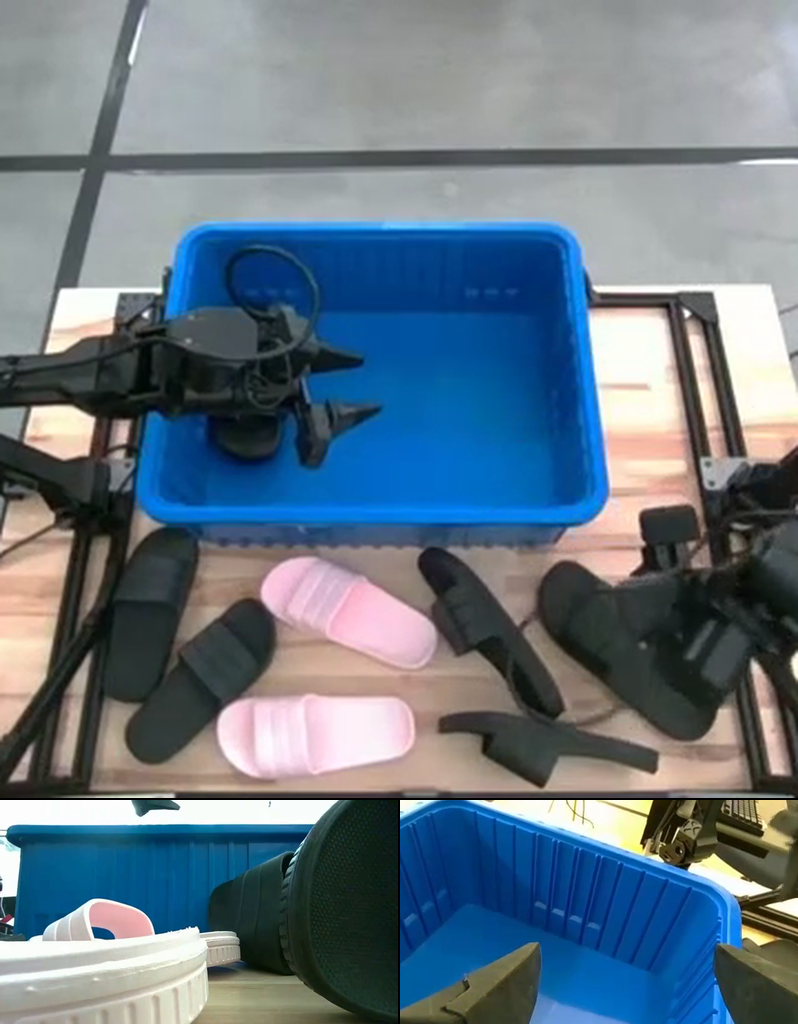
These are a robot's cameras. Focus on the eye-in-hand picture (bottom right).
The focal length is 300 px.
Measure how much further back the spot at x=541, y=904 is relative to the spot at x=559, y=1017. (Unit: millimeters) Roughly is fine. Approximately 64 mm
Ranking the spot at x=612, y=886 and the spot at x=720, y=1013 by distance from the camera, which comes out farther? The spot at x=612, y=886
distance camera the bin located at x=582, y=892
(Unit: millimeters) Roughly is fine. Approximately 446 mm
